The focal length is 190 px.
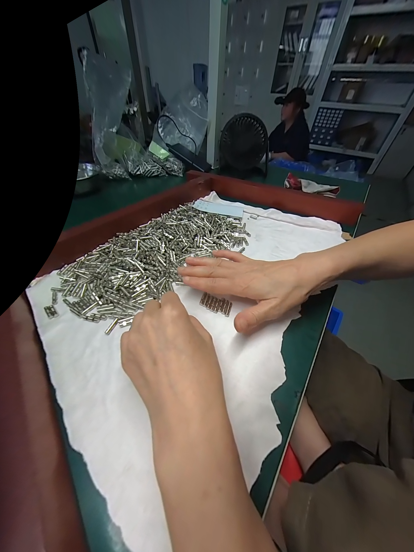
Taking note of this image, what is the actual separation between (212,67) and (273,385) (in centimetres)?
70.5

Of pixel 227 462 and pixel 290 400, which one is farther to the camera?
pixel 290 400

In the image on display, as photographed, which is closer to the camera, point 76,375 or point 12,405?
point 12,405

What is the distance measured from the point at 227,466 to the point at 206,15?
0.720m

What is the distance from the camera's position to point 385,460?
10.16 inches

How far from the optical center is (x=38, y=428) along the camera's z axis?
0.456 ft

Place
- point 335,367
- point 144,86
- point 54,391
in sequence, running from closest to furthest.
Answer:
point 54,391 → point 335,367 → point 144,86

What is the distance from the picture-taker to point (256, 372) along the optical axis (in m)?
0.182

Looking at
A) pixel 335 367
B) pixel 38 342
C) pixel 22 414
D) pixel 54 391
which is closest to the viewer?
pixel 22 414

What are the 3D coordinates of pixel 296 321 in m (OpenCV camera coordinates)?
(0.108, 0.054, 0.223)

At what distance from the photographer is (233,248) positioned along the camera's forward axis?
1.050 feet

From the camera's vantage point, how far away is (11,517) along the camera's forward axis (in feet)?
0.333

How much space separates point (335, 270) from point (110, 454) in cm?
26.3

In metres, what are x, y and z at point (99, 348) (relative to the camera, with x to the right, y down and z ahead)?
(-0.115, 0.078, 0.200)

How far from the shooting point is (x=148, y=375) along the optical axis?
0.129 meters

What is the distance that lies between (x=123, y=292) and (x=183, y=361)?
15.5cm

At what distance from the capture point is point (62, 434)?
0.151 m

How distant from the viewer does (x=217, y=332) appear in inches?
8.35

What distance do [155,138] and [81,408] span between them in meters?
0.662

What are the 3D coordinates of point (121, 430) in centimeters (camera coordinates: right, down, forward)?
(-7.0, 12.7, 15.3)

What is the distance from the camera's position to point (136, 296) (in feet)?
0.798

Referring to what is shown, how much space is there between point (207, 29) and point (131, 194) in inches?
15.99

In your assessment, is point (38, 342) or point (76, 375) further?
point (38, 342)
